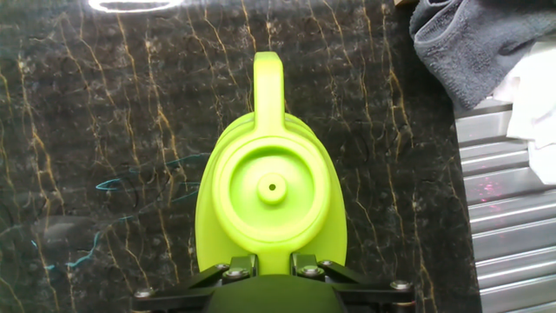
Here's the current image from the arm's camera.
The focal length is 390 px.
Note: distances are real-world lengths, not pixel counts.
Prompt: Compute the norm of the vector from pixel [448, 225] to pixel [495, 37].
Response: 9.5 inches

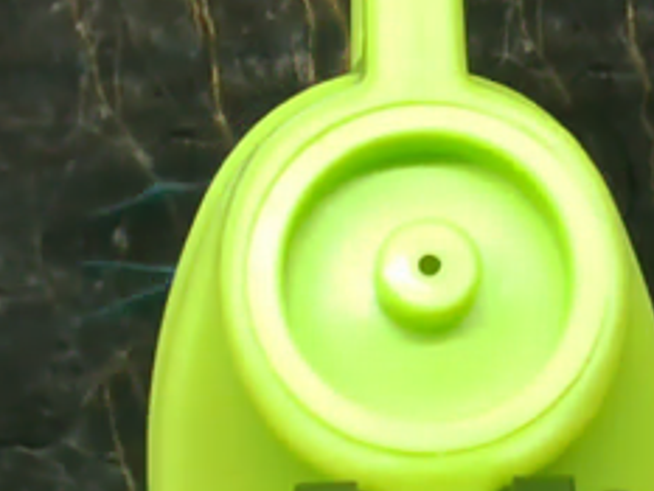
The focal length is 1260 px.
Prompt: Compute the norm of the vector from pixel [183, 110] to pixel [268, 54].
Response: 1.4 inches

